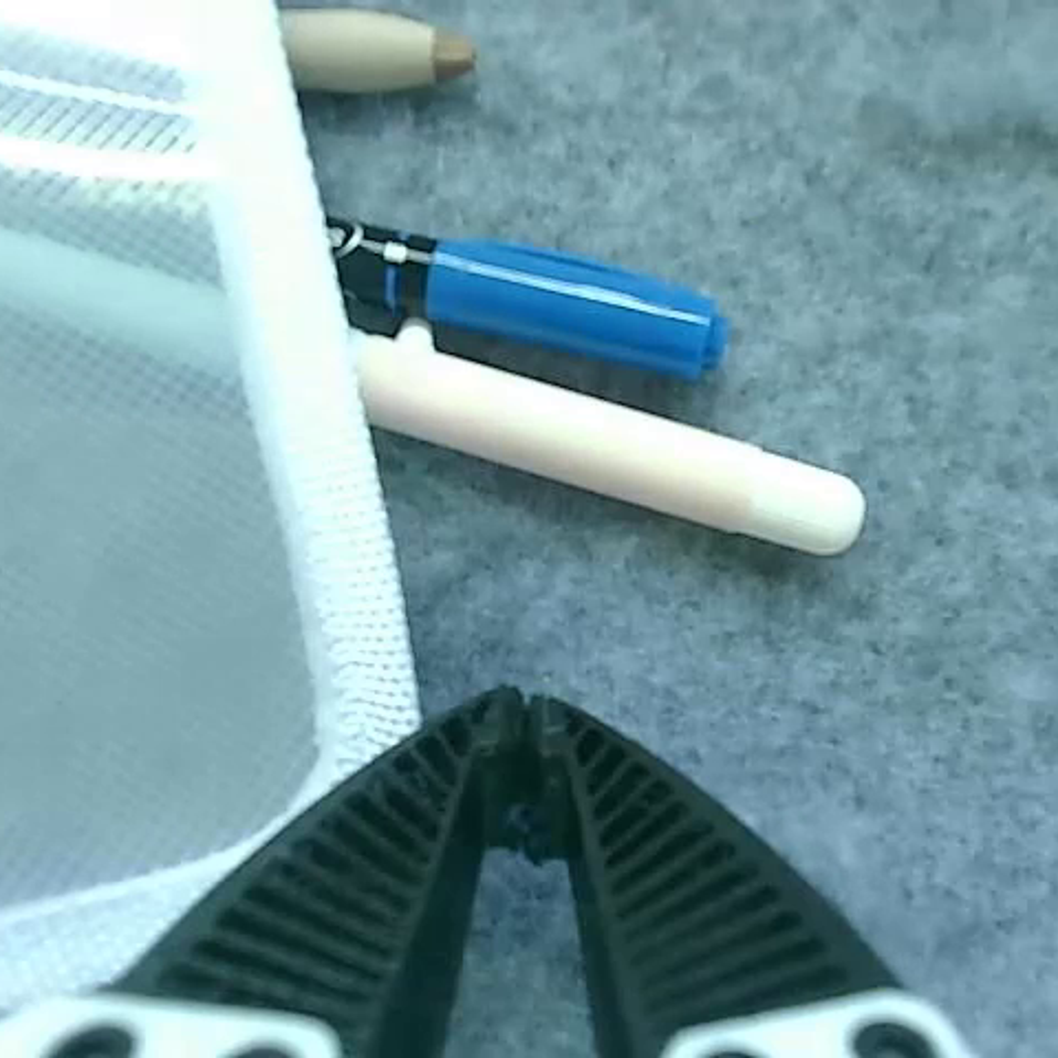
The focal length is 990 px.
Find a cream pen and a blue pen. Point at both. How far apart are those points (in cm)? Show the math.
Cream pen: at (613, 452), depth ≈ 13.1 cm
Blue pen: at (549, 298), depth ≈ 13.2 cm
Offset in the image plane ≈ 2.2 cm
Depth offset = 13.2 - 13.1 = 0.1 cm
Straight-line distance = √(offset in the image plane² + depth offset²) = √(2.2² + 0.1²) = 2.2 cm
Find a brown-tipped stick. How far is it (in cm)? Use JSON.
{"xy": [373, 45], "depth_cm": 14.1}
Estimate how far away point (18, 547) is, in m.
0.126
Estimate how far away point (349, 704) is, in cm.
12.4
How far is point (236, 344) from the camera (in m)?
0.127
